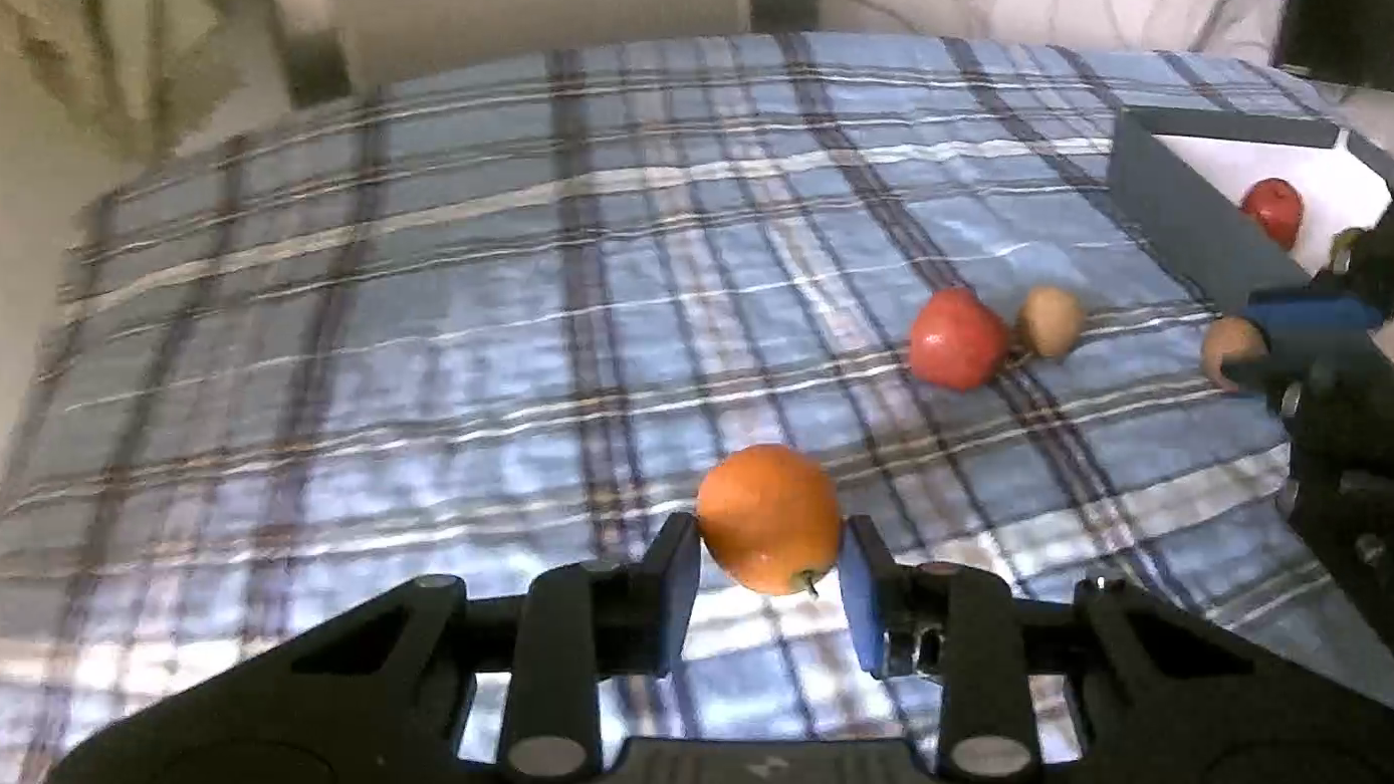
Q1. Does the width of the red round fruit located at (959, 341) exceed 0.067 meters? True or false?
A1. False.

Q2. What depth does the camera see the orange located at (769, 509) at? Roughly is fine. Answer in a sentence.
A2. The scene depth at the orange located at (769, 509) is 0.14 meters.

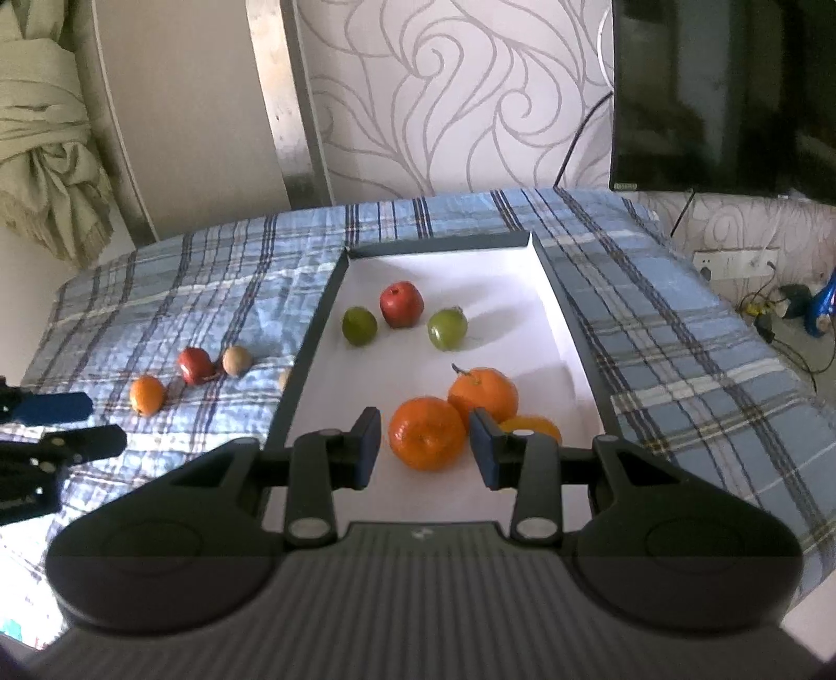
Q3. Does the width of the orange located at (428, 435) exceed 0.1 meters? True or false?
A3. False.

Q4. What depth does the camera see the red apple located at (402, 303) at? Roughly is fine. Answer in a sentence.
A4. The scene depth at the red apple located at (402, 303) is 0.29 meters.

